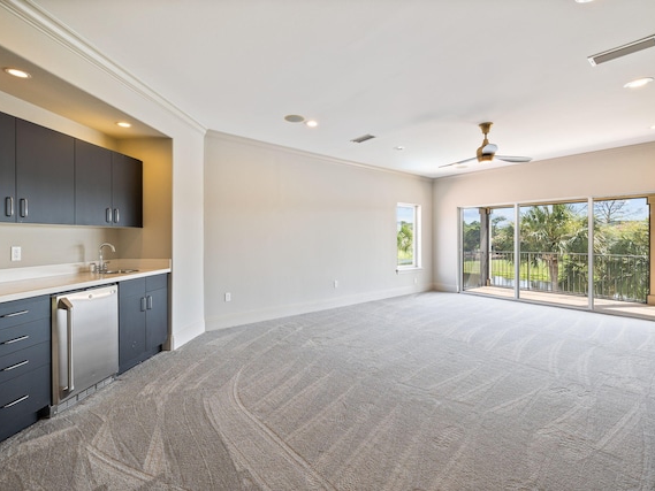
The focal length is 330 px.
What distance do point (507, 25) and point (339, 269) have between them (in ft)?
14.8

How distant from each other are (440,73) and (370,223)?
396 cm

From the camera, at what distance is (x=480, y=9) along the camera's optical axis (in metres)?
2.17

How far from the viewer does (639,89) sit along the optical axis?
3323mm

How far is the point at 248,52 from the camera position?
2676 mm

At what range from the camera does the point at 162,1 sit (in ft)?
6.92

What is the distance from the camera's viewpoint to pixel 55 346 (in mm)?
2433

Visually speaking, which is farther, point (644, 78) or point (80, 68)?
point (644, 78)

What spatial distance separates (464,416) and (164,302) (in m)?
3.24

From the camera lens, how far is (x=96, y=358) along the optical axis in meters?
2.77

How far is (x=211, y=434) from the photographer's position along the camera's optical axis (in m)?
2.22

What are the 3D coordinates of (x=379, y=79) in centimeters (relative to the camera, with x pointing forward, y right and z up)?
(312, 49, 158)

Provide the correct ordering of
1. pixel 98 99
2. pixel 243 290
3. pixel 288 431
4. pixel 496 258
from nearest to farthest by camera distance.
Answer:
pixel 288 431, pixel 98 99, pixel 243 290, pixel 496 258

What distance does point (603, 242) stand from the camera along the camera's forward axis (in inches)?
242

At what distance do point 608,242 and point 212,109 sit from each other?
23.5ft

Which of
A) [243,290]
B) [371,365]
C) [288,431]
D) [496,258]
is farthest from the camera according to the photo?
[496,258]

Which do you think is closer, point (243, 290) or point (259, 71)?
point (259, 71)

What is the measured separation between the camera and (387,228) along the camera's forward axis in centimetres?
715

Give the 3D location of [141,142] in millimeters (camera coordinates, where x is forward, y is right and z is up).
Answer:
(3899, -2210, 1228)

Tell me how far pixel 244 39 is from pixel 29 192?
2065mm

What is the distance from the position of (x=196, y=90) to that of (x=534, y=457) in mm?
4116

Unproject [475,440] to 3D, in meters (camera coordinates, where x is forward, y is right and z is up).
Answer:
(2.15, 0.97, -1.28)

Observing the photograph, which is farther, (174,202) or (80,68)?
(174,202)
